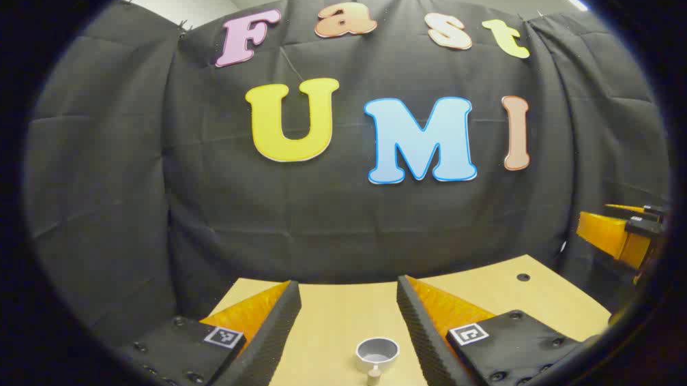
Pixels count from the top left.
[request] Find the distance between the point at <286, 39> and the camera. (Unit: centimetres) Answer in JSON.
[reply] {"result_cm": 63.4}
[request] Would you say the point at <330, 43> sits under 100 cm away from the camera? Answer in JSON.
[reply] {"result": true}
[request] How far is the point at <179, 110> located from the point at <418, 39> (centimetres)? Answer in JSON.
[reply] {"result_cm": 107.6}
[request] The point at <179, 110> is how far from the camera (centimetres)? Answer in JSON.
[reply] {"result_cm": 71.3}
